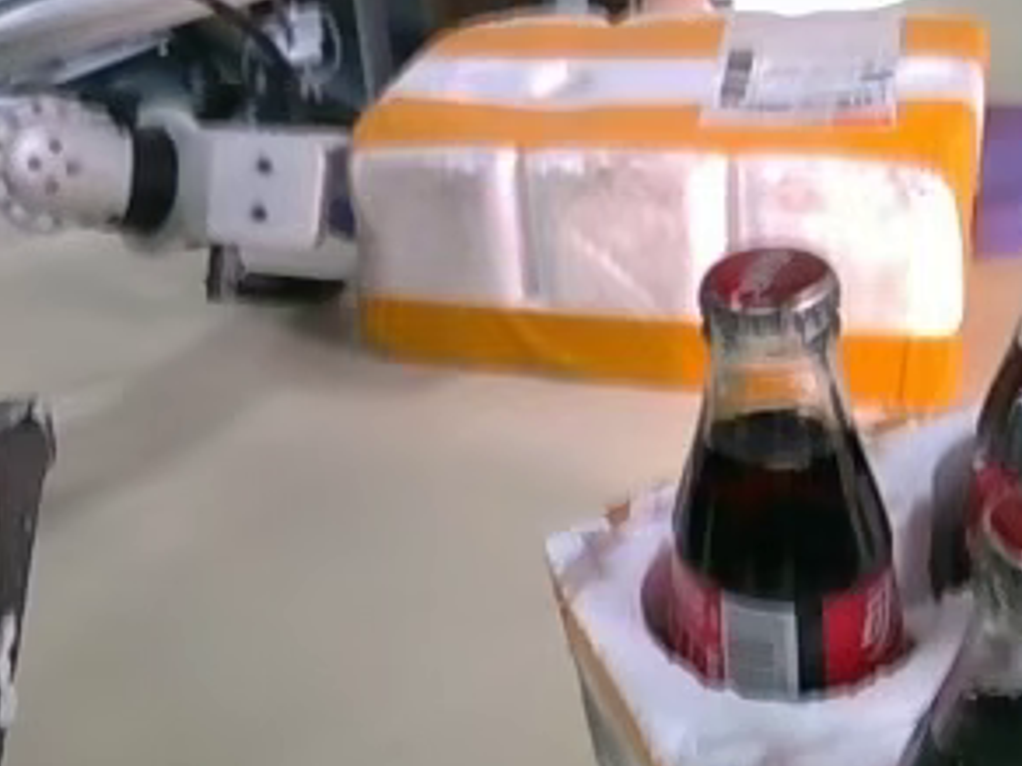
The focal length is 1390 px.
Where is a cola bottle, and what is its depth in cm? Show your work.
Position in the image: (771, 592)
Opposite edges: (730, 256), (783, 697)
Span in the image = sqrt((783 - 730)^2 + (697 - 256)^2) = 444 px
True span: about 9.8 cm
Depth = focal length * true span / span in the image = 1390 * 9.8 / 444 = 30.7 cm
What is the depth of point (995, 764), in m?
0.222
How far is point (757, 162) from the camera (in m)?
0.499
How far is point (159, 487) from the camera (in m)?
0.561
